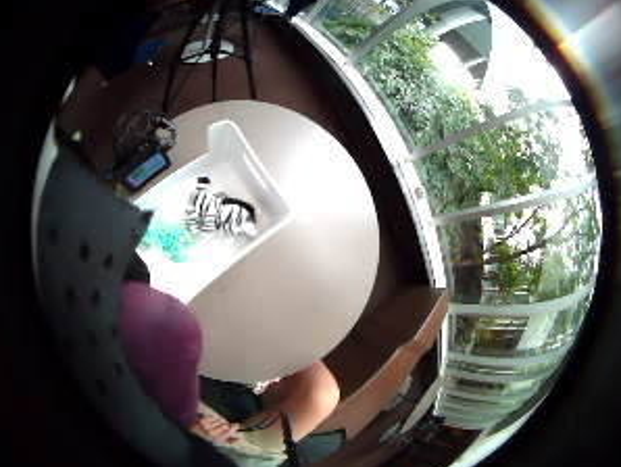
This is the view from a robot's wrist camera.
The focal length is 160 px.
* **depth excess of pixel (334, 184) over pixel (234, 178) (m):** 0.175
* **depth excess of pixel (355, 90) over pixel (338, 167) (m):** 0.441
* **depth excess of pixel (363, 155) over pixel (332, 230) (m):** 0.795
